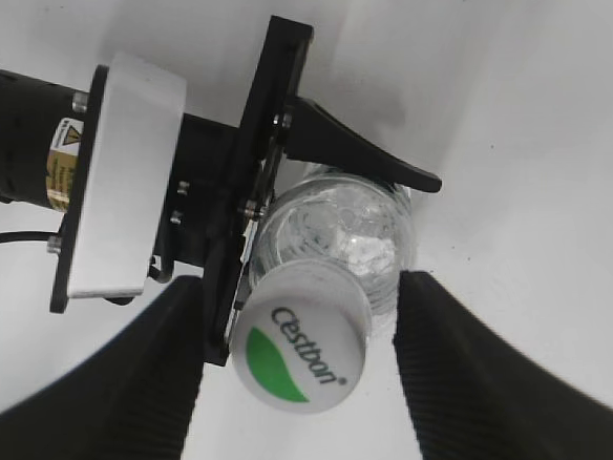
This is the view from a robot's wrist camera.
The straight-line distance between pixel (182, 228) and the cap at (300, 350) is 0.07 m.
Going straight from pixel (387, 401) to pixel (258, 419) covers 0.06 m.
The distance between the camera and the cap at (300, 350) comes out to 0.08 m.
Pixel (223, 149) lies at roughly 0.14 m from the camera.
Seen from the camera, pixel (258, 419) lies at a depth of 0.23 m.
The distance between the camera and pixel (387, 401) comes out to 0.21 m.
